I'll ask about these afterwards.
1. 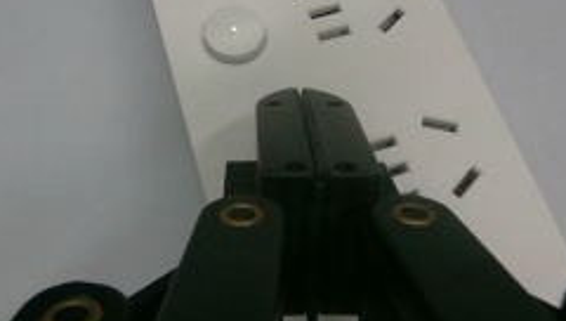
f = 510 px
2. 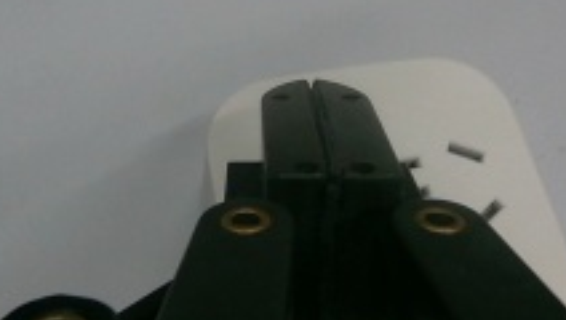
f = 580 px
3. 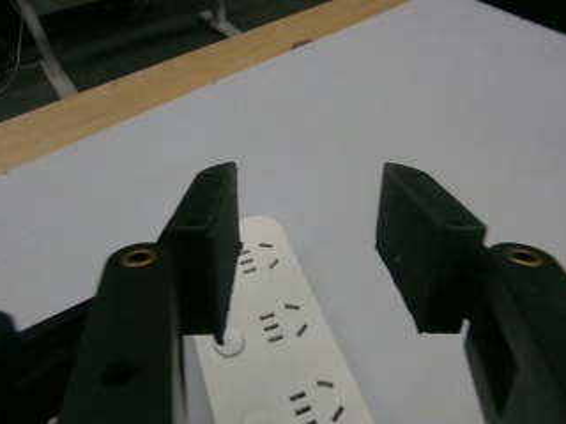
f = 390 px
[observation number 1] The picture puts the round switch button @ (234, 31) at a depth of 12 centimetres.
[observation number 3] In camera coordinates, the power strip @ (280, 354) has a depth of 19 centimetres.
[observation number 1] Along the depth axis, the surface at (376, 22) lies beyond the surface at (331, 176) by 5 centimetres.
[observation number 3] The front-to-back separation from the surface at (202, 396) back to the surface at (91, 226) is 7 centimetres.
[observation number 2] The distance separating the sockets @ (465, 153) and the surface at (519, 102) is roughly 5 centimetres.
